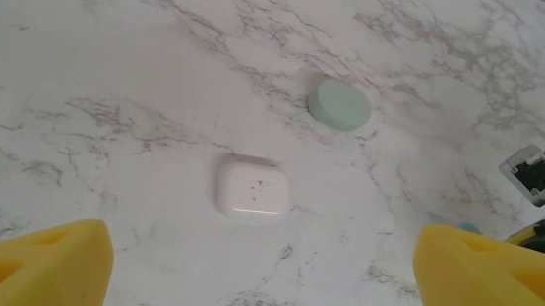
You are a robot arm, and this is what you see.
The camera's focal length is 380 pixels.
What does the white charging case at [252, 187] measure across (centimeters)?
5.8cm.
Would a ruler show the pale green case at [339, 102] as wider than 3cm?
Yes.
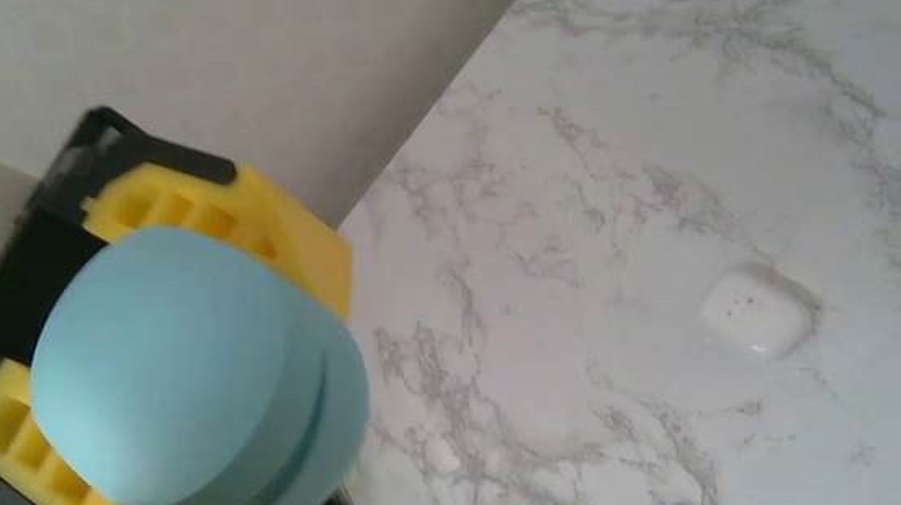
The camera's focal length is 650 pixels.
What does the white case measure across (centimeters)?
6.0cm.
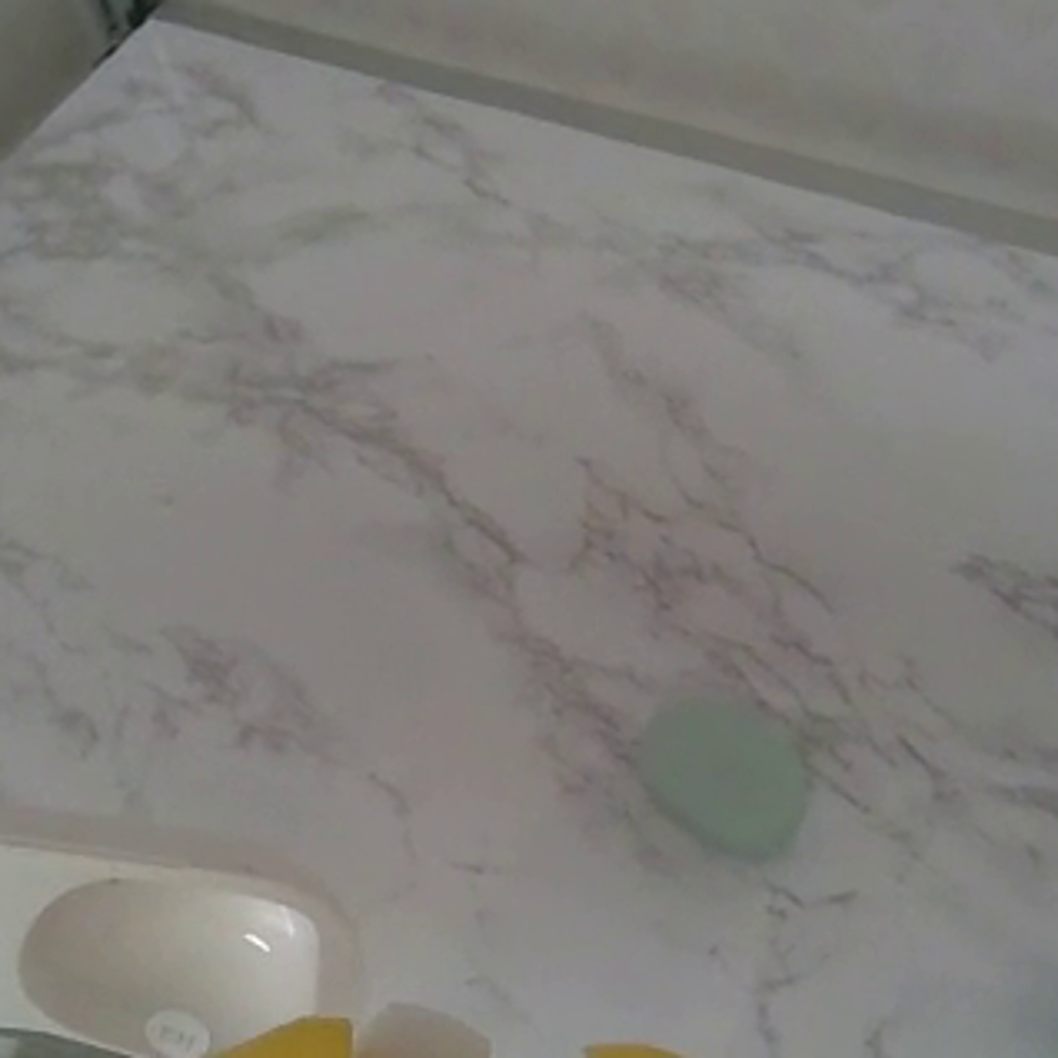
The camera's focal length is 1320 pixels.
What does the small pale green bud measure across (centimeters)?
6.2cm.
